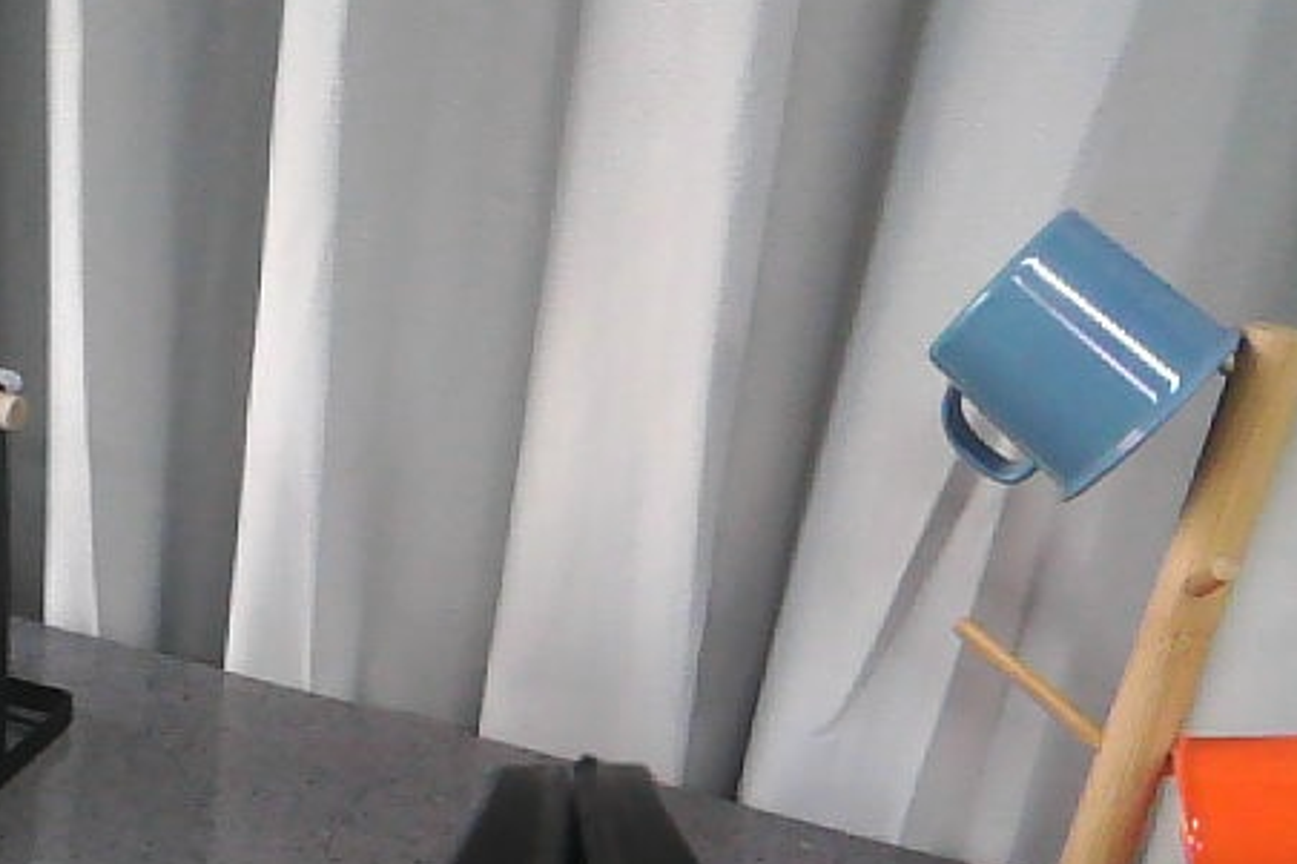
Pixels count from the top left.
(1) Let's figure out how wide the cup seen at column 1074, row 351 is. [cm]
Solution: 6.6 centimetres.
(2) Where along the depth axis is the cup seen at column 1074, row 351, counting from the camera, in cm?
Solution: 42.8 centimetres.
